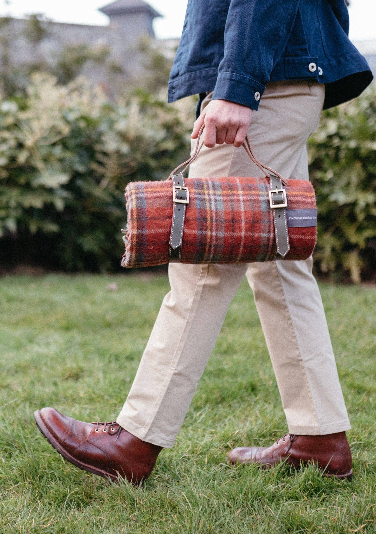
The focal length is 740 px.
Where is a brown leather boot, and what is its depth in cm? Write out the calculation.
Location: (98, 446)
Endpoints: (35, 419), (153, 468)
Size in pixels = √((153 - 35)² + (468 - 419)²) = 128 px
True size ≈ 29.8 cm
Depth = focal length · true size / size in pixels = 740 · 29.8 / 128 = 172.3 cm
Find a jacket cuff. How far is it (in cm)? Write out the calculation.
Location: (238, 89)
Endpoints: (216, 83), (261, 95)
Size in pixels = √((261 - 216)² + (95 - 83)²) = 47 px
True size ≈ 10.2 cm
Depth = focal length · true size / size in pixels = 740 · 10.2 / 47 = 160.6 cm
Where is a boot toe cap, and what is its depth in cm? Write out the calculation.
Location: (53, 422)
Endpoints: (34, 412), (68, 431)
Size in pixels = √((68 - 34)² + (431 - 412)²) = 39 px
True size ≈ 9.3 cm
Depth = focal length · true size / size in pixels = 740 · 9.3 / 39 = 176.5 cm
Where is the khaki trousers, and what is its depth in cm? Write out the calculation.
Location: (269, 292)
Endpoints: (171, 445), (299, 81)
Size in pixels = √((299 - 171)² + (445 - 81)²) = 386 px
True size ≈ 90.0 cm
Depth = focal length · true size / size in pixels = 740 · 90.0 / 386 = 172.5 cm
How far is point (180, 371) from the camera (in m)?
1.71
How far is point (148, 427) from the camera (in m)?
1.71
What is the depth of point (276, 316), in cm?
181.7
